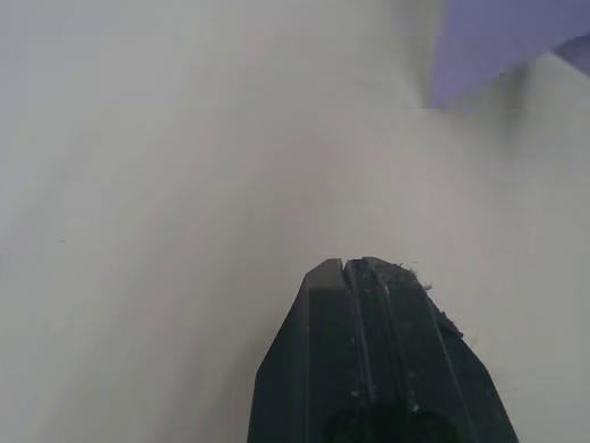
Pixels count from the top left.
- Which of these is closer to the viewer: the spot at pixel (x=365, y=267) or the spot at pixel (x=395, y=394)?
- The spot at pixel (x=395, y=394)
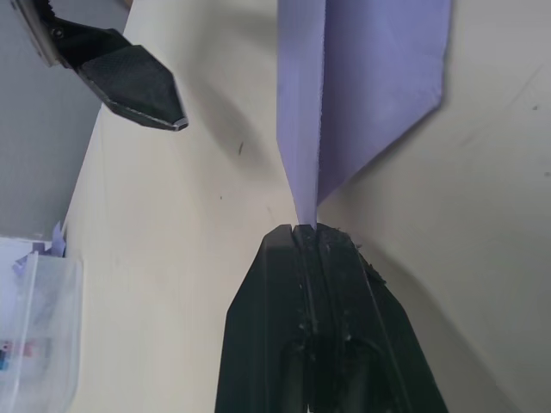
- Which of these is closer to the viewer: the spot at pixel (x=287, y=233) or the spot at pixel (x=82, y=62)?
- The spot at pixel (x=287, y=233)
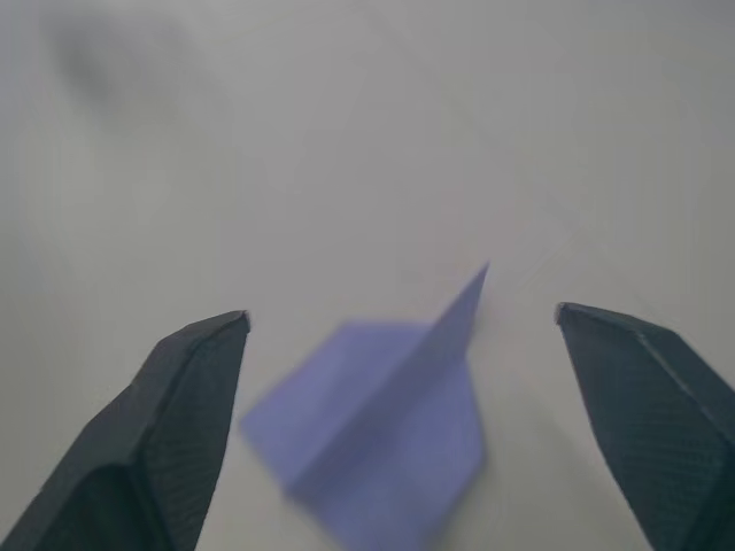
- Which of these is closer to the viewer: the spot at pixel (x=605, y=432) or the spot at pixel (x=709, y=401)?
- The spot at pixel (x=709, y=401)
